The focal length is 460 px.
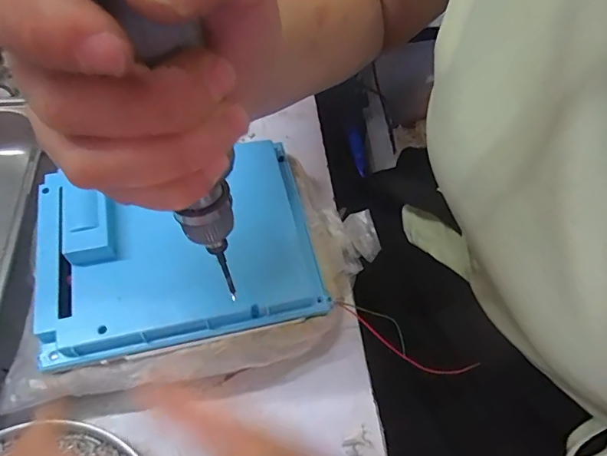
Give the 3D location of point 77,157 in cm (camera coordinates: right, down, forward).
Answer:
(-6.3, -1.9, 12.8)

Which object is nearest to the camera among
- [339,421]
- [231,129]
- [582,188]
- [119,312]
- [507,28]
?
[231,129]

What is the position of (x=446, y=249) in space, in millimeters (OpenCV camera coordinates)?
(119, 18, 381)

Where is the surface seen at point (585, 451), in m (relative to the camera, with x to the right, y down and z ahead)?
(0.197, 0.156, 0.320)

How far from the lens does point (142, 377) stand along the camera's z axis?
0.252m

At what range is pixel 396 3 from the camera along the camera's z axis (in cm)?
31.7

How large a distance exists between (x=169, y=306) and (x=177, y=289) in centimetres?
1.0

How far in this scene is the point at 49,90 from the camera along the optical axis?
11.2cm

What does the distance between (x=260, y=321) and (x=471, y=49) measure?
189 millimetres

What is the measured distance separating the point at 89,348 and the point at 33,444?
59 mm

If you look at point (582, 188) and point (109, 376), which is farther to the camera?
point (109, 376)

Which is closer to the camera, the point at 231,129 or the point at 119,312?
the point at 231,129

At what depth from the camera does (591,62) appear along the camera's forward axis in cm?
18.7

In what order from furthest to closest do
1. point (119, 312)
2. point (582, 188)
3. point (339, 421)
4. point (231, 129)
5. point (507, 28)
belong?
1. point (339, 421)
2. point (119, 312)
3. point (507, 28)
4. point (582, 188)
5. point (231, 129)

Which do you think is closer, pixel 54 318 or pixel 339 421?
pixel 54 318

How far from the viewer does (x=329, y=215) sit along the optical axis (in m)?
0.328

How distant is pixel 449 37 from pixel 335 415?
0.232m

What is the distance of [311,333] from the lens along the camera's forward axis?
10.81 inches

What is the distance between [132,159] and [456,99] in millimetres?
197

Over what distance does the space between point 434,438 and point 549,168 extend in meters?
0.285

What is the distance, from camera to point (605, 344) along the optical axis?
20.5 cm

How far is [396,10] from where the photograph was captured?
321mm

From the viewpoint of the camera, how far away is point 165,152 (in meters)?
0.132
